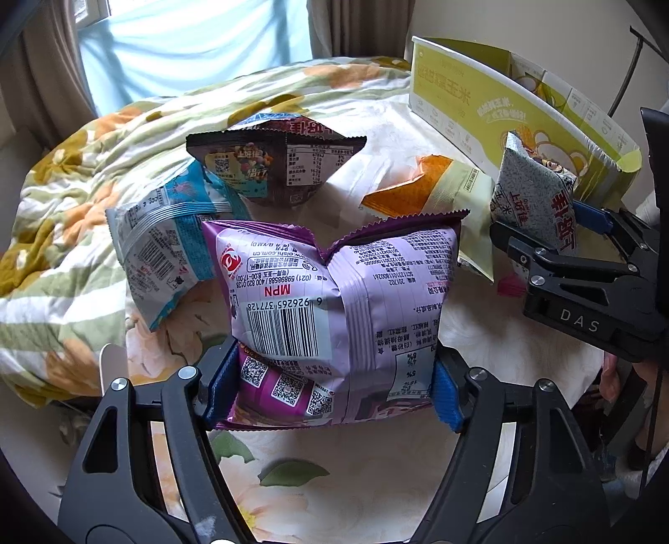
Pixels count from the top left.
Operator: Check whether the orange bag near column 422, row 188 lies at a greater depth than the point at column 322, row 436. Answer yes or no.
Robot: yes
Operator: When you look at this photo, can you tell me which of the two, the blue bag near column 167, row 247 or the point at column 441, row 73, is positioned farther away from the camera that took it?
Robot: the point at column 441, row 73
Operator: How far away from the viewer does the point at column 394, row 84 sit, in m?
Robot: 0.826 meters
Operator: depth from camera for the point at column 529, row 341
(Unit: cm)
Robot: 15.8 centimeters
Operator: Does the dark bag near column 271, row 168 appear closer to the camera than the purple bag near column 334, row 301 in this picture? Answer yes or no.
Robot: no
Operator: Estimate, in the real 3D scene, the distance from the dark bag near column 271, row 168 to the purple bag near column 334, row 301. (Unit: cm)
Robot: 12.9 centimeters
